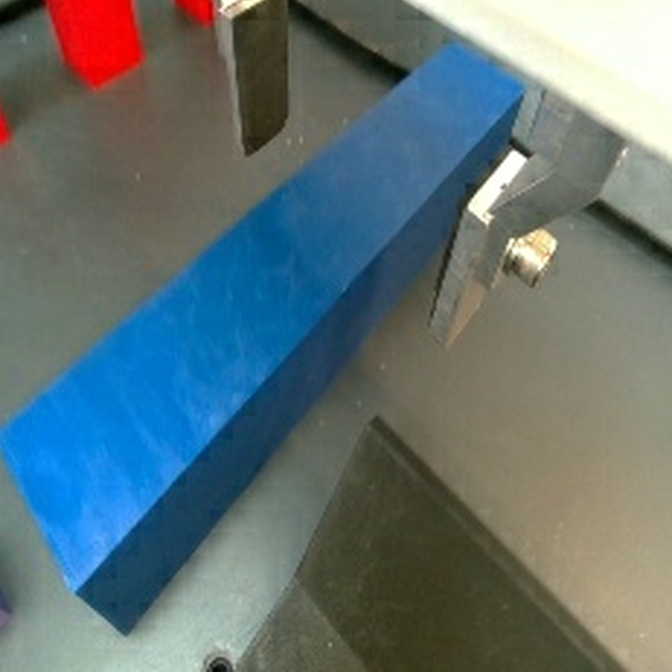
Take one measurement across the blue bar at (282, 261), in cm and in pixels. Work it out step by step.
Actual size: about 19.2 cm
Edge pixels: (52, 545), (456, 48)
Size in pixels = sqrt((456 - 52)^2 + (545 - 48)^2) = 640 px
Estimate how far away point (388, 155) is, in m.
0.158
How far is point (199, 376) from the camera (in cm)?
11.3
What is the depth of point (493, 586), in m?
0.097
